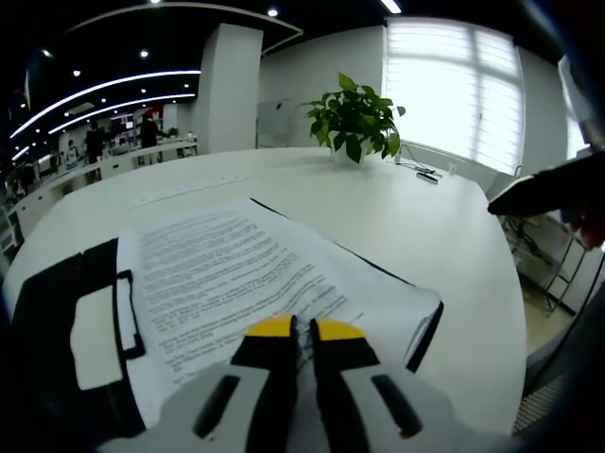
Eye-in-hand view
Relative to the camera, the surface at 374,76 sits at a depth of 73.5 inches.
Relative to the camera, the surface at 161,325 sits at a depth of 3.8 inches.
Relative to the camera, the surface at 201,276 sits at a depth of 5.7 inches.
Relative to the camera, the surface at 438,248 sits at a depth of 9.0 inches.
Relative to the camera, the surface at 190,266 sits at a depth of 6.0 inches.
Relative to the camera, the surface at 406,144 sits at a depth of 75.3 inches.
